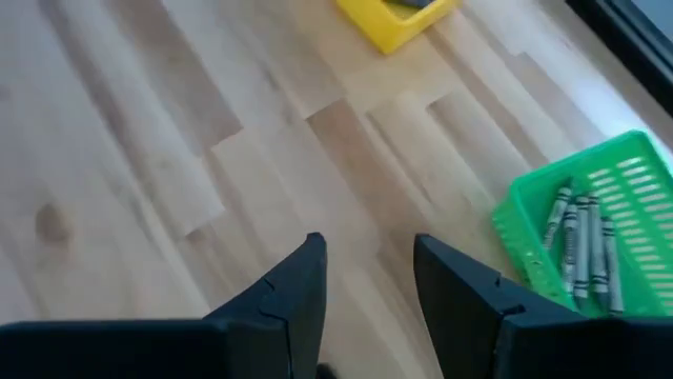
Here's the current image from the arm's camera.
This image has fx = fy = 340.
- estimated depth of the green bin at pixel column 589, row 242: 26.1cm.
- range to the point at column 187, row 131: 26.5cm.
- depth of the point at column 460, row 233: 26.3cm.
